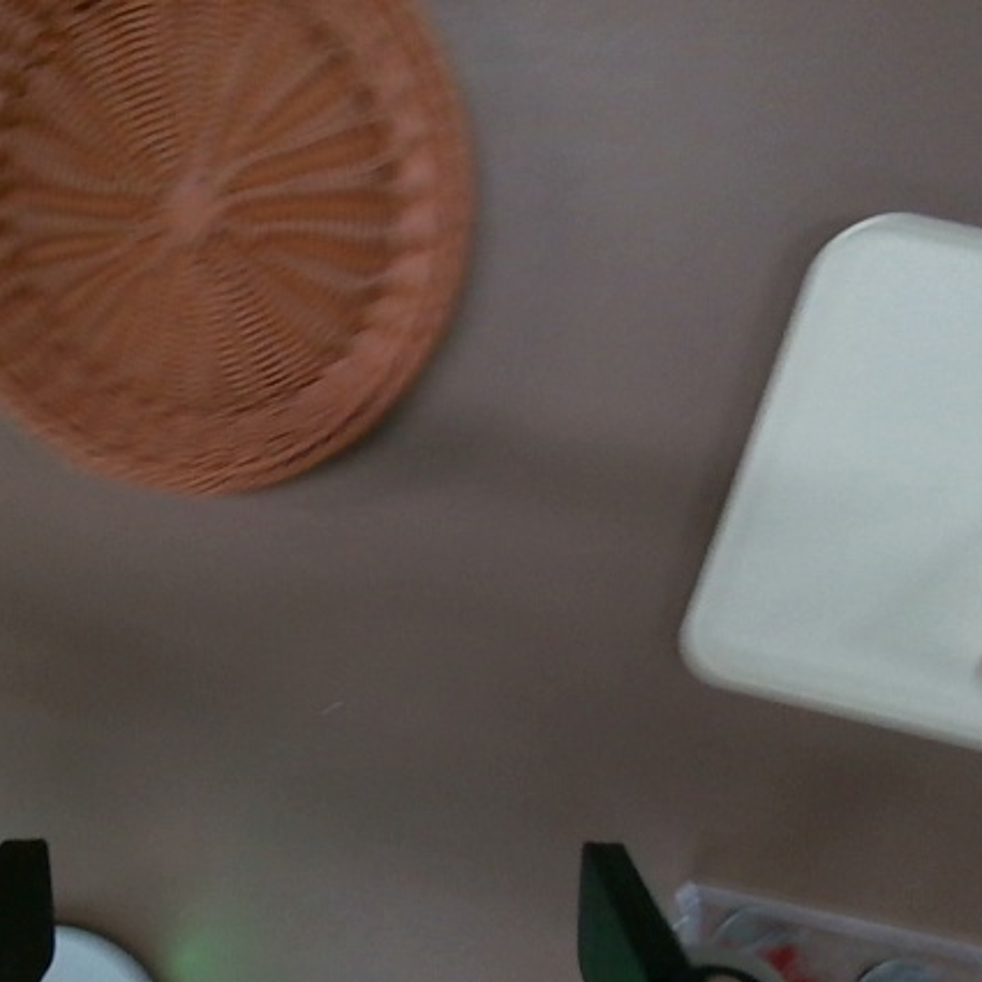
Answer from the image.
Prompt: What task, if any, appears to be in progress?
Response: Unclear; nothing is visibly being grasped.

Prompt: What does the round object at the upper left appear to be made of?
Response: Woven wicker or a similar material.

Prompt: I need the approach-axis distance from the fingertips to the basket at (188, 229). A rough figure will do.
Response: 356 mm.

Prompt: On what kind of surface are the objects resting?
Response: A plain, flat, greyish-brown surface.

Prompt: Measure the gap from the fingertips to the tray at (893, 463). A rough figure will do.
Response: 439 mm.

